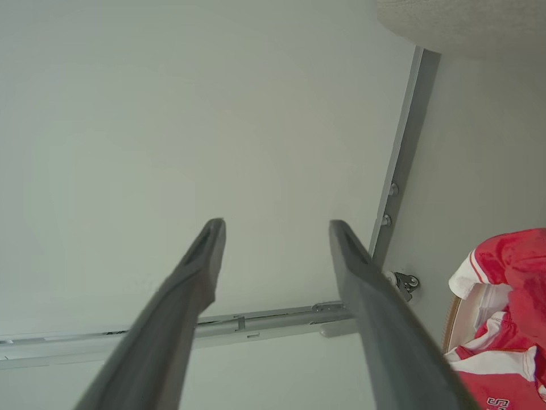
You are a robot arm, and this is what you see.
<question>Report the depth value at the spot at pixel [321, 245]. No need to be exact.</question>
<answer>32 in</answer>
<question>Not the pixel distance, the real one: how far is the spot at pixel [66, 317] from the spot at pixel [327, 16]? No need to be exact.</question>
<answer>41 in</answer>
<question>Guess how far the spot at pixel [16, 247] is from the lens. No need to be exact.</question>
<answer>26 in</answer>
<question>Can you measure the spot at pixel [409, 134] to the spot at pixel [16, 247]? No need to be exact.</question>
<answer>41 in</answer>
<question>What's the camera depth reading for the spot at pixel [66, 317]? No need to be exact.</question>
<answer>31 in</answer>
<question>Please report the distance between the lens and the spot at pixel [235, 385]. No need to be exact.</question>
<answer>27 in</answer>
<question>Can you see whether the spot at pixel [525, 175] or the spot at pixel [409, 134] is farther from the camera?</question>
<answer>the spot at pixel [409, 134]</answer>
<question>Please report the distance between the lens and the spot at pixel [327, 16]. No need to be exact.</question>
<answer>21 in</answer>
